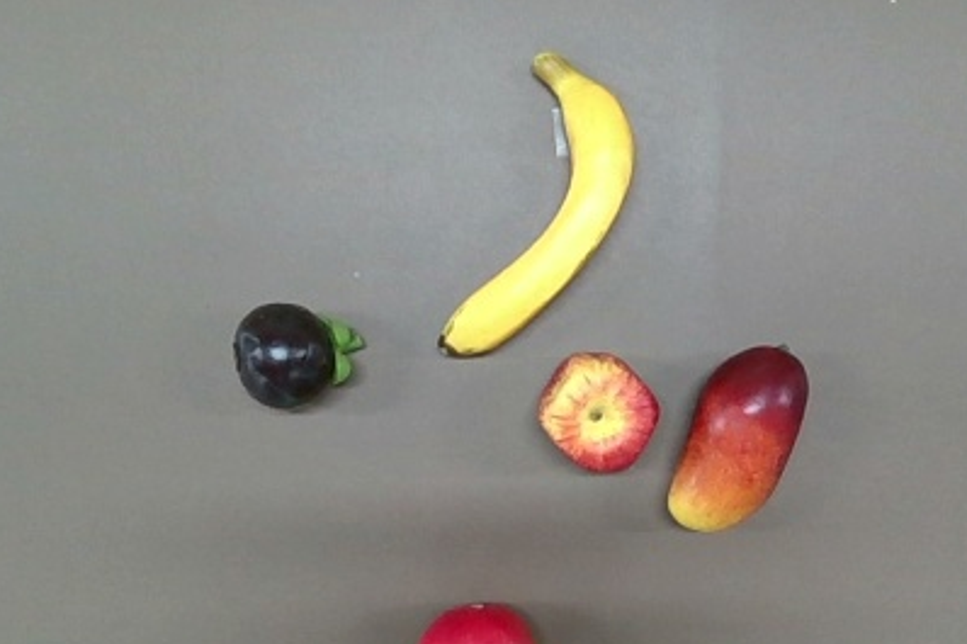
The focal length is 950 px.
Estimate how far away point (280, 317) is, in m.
0.547
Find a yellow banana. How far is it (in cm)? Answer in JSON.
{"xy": [526, 287], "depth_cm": 55.8}
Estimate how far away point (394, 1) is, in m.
0.575
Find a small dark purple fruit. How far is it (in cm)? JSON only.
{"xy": [292, 353], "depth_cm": 54.4}
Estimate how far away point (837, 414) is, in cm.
60.7
